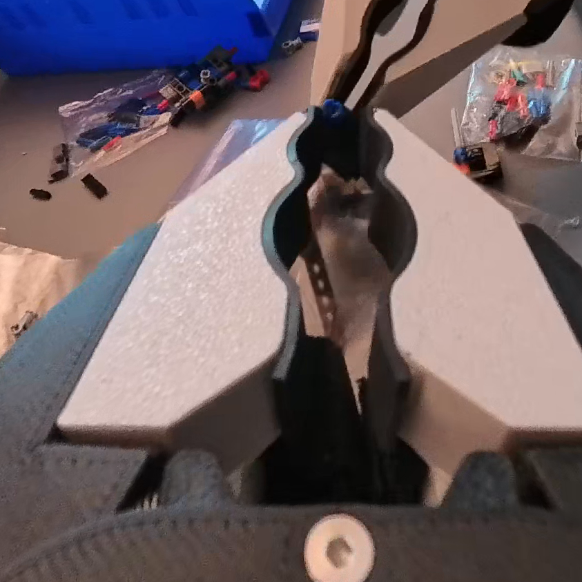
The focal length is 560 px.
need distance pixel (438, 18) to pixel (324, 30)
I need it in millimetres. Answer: Somewhere around 33 mm.
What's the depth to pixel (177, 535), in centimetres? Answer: Maybe 5.8 cm.
